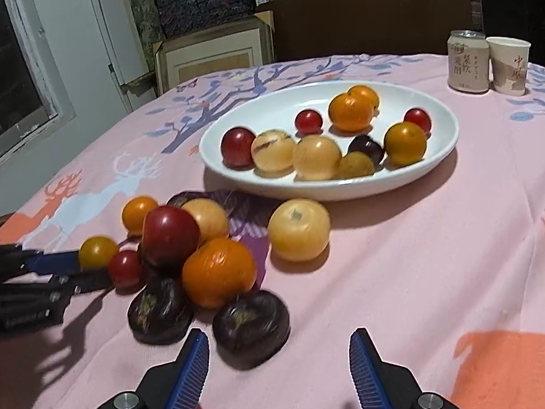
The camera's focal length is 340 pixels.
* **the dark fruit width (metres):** 0.04
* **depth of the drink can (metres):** 0.38
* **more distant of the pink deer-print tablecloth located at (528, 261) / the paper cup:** paper cup
